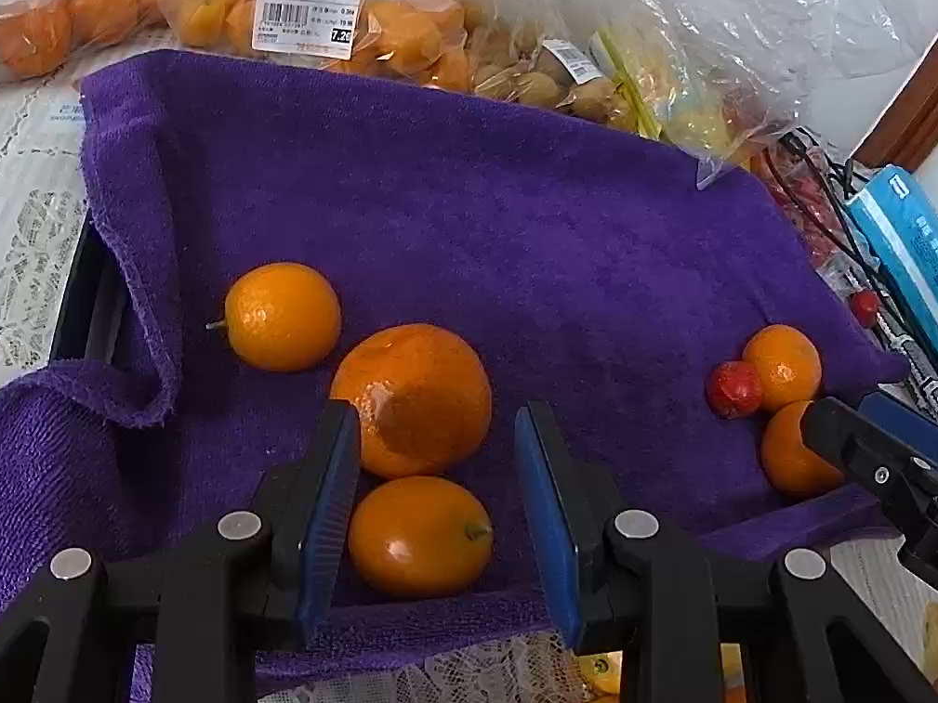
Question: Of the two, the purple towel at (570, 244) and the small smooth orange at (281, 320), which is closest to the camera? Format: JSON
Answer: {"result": "small smooth orange"}

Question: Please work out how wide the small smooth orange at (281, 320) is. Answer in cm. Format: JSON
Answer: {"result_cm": 3.3}

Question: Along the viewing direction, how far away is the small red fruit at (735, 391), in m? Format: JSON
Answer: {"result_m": 0.203}

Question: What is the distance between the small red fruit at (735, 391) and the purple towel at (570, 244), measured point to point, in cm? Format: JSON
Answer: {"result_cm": 9.9}

